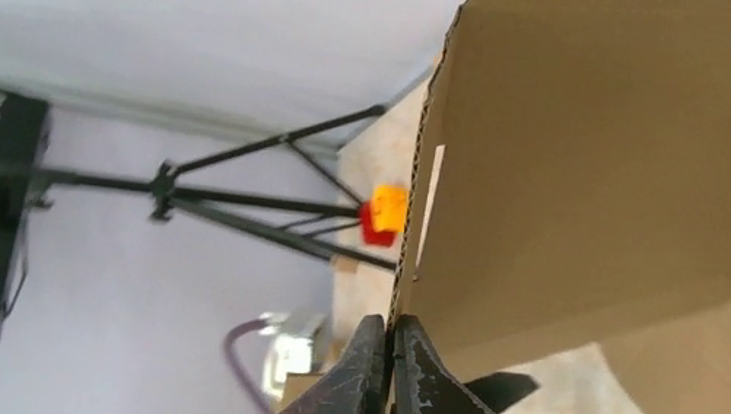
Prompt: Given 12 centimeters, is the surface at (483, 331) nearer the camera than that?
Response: no

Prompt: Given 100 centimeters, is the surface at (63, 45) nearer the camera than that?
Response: yes

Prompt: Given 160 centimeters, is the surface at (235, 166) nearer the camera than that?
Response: yes

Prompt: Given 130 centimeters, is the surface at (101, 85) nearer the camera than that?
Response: yes

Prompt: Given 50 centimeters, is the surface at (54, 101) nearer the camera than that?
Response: no

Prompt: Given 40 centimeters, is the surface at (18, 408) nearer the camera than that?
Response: no

